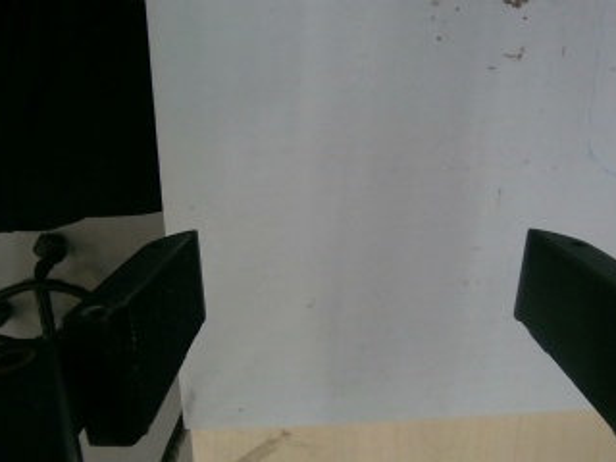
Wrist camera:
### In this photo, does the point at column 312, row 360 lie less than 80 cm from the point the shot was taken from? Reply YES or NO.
YES.

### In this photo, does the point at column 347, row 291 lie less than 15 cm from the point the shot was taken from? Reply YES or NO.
NO.

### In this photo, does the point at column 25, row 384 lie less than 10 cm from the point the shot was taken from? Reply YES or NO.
YES.

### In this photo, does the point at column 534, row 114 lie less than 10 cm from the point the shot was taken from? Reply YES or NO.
NO.

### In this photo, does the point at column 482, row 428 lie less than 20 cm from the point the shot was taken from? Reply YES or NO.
NO.

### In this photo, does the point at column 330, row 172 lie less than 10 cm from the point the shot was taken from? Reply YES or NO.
NO.

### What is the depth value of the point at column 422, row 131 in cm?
28.6 cm.

